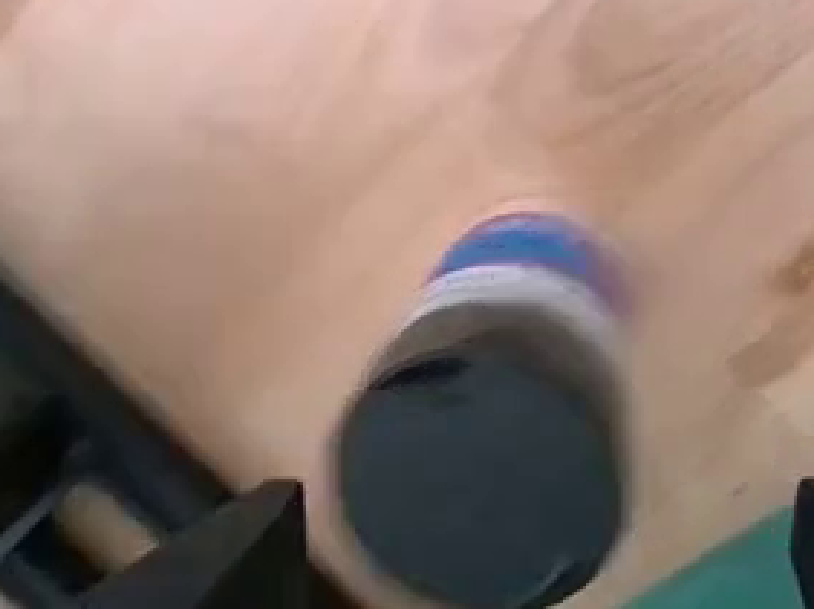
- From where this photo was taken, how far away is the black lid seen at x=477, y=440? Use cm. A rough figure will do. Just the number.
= 14
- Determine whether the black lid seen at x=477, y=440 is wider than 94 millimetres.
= no
